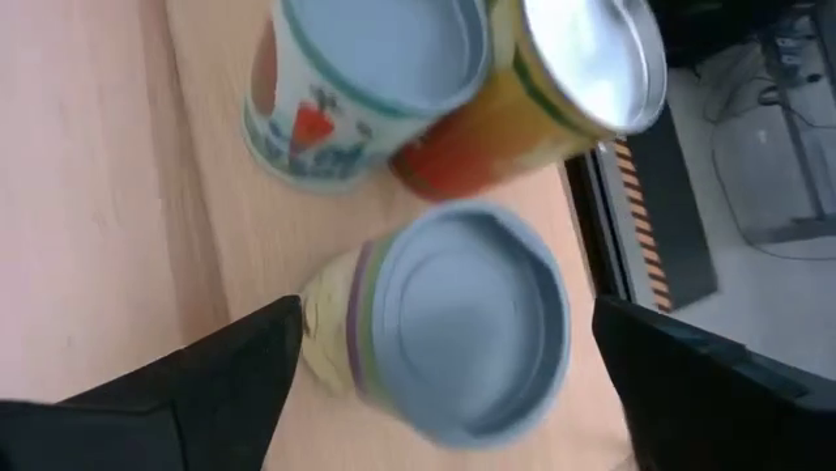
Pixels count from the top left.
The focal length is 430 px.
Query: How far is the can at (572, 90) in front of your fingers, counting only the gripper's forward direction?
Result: about 0.037 m
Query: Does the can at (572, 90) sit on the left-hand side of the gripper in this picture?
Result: no
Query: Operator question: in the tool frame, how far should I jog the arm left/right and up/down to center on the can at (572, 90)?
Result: right by 0.036 m, up by 0.052 m
